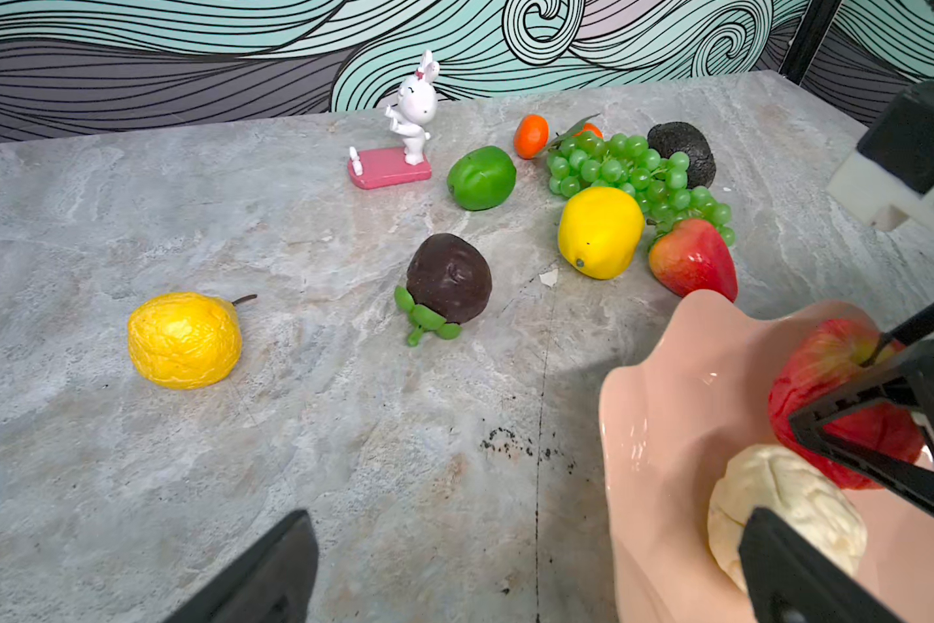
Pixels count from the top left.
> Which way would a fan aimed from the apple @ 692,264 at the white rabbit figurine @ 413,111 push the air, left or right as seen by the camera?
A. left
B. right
A.
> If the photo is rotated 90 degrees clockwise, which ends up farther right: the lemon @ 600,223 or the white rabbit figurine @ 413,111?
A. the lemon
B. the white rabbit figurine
B.
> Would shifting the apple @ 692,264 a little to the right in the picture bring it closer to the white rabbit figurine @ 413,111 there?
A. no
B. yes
A.
